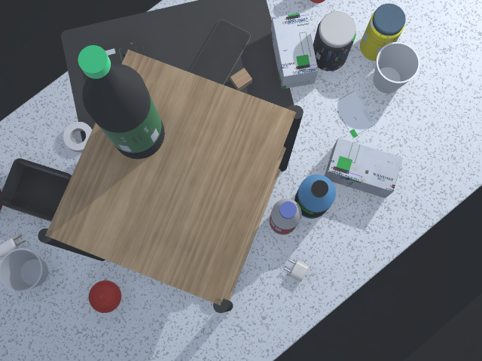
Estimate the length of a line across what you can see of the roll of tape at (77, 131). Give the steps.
Real span ~ 6.0 cm
Opposite edges: (70, 148), (82, 121)
Span in pixels = sqrt((82 - 70)**2 + (148 - 121)**2) = 30 px
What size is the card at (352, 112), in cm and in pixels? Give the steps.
Real span ~ 8.4 cm
Opposite edges: (343, 96), (364, 131)
Span in pixels = sqrt((364 - 343)**2 + (131 - 96)**2) = 41 px
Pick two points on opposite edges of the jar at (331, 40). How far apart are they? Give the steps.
Real span ~ 7.2 cm
Opposite edges: (315, 36), (351, 45)
Span in pixels = sqrt((351 - 315)**2 + (45 - 36)**2) = 37 px
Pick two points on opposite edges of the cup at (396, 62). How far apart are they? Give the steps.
Real span ~ 9.7 cm
Opposite edges: (373, 80), (414, 50)
Span in pixels = sqrt((414 - 373)**2 + (80 - 50)**2) = 51 px
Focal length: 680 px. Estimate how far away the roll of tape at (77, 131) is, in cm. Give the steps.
Distance from the camera = focal length * real span / span in pixels = 680 * 6.0 / 30 = 136.0 cm
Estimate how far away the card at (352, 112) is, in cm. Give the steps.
Distance from the camera = focal length * real span / span in pixels = 680 * 8.4 / 41 = 139.3 cm
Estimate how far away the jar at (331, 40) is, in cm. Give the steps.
Distance from the camera = focal length * real span / span in pixels = 680 * 7.2 / 37 = 132.3 cm
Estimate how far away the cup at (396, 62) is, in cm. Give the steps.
Distance from the camera = focal length * real span / span in pixels = 680 * 9.7 / 51 = 129.3 cm
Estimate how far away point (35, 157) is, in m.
1.377
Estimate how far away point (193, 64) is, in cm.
140.3
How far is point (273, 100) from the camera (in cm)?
139.6
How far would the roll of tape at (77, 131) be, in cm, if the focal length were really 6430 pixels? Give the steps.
Distance from the camera = focal length * real span / span in pixels = 6430 * 6.0 / 30 = 1286.0 cm
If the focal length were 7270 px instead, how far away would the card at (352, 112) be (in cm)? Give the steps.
Distance from the camera = focal length * real span / span in pixels = 7270 * 8.4 / 41 = 1489.5 cm
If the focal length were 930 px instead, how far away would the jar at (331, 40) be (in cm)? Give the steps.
Distance from the camera = focal length * real span / span in pixels = 930 * 7.2 / 37 = 181.0 cm
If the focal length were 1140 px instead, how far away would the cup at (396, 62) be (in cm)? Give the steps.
Distance from the camera = focal length * real span / span in pixels = 1140 * 9.7 / 51 = 216.8 cm
